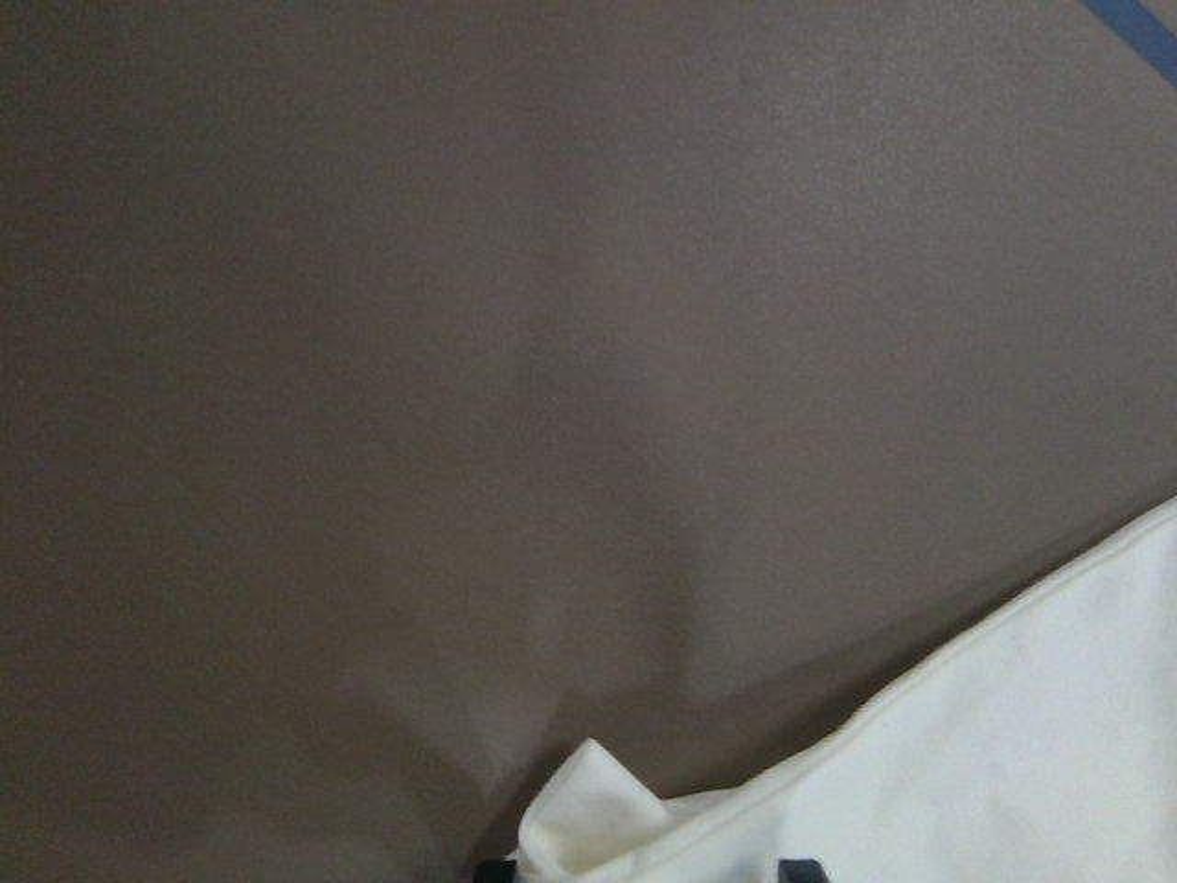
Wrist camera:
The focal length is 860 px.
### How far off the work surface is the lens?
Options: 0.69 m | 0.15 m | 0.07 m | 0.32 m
0.15 m

